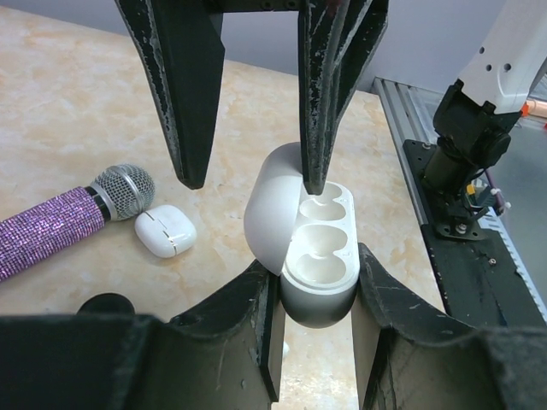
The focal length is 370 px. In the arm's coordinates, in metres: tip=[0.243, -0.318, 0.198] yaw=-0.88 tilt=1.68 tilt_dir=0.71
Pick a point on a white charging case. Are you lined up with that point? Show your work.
White charging case: at (287, 224)
Going straight down, the gripper lands at: (317, 252)
Offset right in the image ≈ -0.017 m
Offset up in the image ≈ -0.022 m, after correcting for the viewing angle (in raw pixels, the point is above the landing spot)
Image right, in the arm's axes = (cos(yaw), sin(yaw)) = (cos(-0.88), sin(-0.88)) = (0.637, -0.771)
Image up, in the arm's axes = (-sin(yaw), cos(yaw)) = (0.771, 0.637)
Move = offset right × image right + offset up × image up = -0.017 × (0.637, -0.771) + (-0.022) × (0.771, 0.637) = (-0.028, -0.001) m
Target = tip + move = (0.243, -0.318) + (-0.028, -0.001) = (0.215, -0.319) m
Distance to move = √((-0.028)² + (-0.001)²) = 0.028 m
Lined up (within 0.02 m)? 0.028 ≥ 0.02, so no
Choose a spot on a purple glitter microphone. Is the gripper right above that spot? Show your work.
Purple glitter microphone: at (2, 249)
Going straight down, the gripper lands at: (317, 252)
Offset right in the image ≈ -0.206 m
Offset up in the image ≈ 0.077 m
Image right, in the arm's axes = (cos(yaw), sin(yaw)) = (cos(-0.88), sin(-0.88)) = (0.637, -0.771)
Image up, in the arm's axes = (-sin(yaw), cos(yaw)) = (0.771, 0.637)
Move = offset right × image right + offset up × image up = -0.206 × (0.637, -0.771) + 0.077 × (0.771, 0.637) = (-0.072, 0.208) m
Target = tip + move = (0.243, -0.318) + (-0.072, 0.208) = (0.171, -0.110) m
Distance to move = √((-0.072)² + 0.208²) = 0.220 m
Lined up (within 0.02 m)? 0.220 ≥ 0.02, so no
